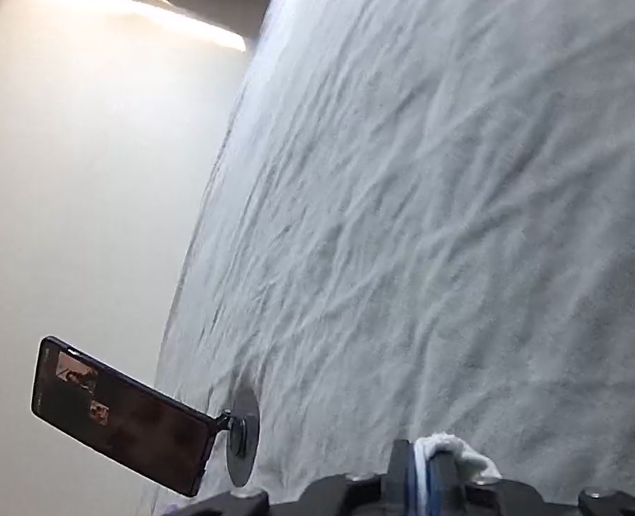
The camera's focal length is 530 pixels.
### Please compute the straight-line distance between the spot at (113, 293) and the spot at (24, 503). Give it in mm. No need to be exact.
~756 millimeters

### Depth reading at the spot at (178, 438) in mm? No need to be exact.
Its depth is about 385 millimeters.

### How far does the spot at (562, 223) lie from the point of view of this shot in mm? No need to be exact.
150 millimeters or so.

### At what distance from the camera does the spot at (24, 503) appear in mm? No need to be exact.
1325 millimeters or so.

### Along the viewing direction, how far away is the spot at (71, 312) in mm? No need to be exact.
1634 millimeters from the camera.

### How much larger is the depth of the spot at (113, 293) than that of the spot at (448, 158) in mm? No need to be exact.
Approximately 1490 millimeters.

